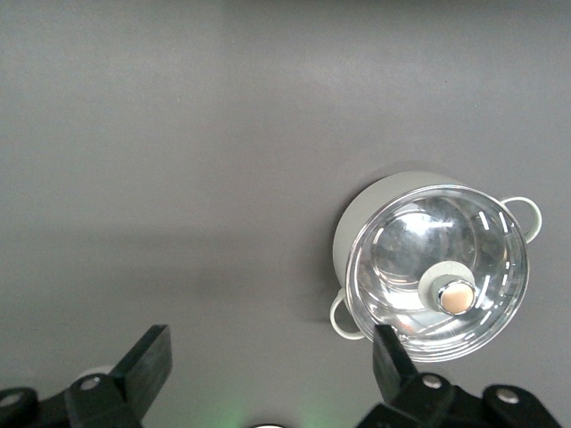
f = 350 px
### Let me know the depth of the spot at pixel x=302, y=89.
Approx. 516 mm

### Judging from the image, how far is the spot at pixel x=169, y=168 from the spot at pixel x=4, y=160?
Approx. 259 mm

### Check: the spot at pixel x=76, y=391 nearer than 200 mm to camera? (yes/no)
Yes

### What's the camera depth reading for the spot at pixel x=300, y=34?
Approx. 498 mm

